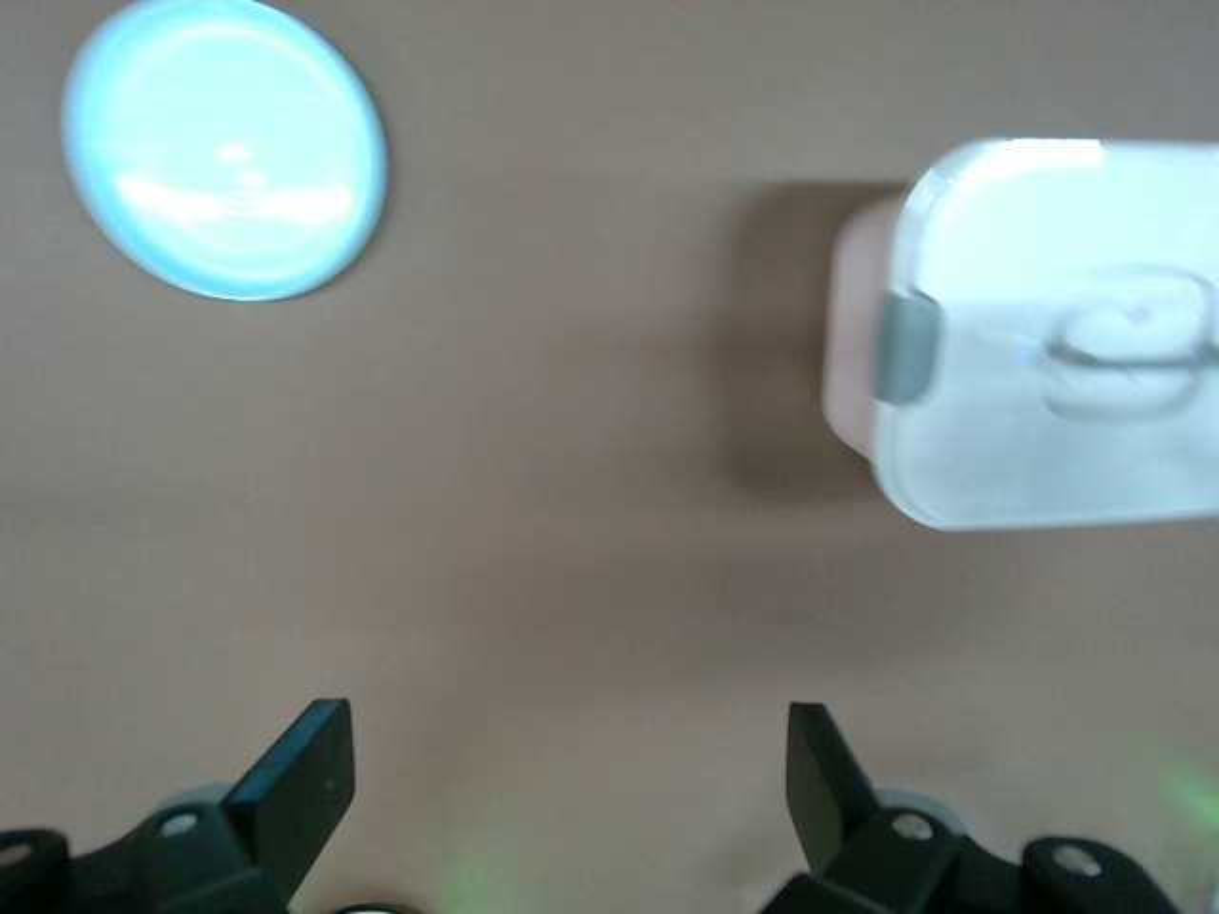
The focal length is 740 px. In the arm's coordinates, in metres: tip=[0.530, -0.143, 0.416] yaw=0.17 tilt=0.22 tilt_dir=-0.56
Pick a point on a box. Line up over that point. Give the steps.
Box: pixel (1067, 364)
Going straight down, the gripper lands at: (512, 424)
Error right in the image ~ 0.345 m
Error up in the image ~ 0.048 m
Image right, in the arm's axes = (cos(yaw), sin(yaw)) = (cos(0.17), sin(0.17)) = (0.986, 0.169)
Image up, in the arm's axes = (-sin(yaw), cos(yaw)) = (-0.169, 0.986)
Move = error right * image right + error up * image up = 0.345 * (0.986, 0.169) + 0.048 * (-0.169, 0.986) = (0.332, 0.106) m
New position = tip + move = (0.530, -0.143) + (0.332, 0.106) = (0.862, -0.037) m
Length of the move = sqrt(0.332**2 + 0.106**2) = 0.349 m
Lined up before the move (within 0.02 m)? 0.349 >= 0.02, so no
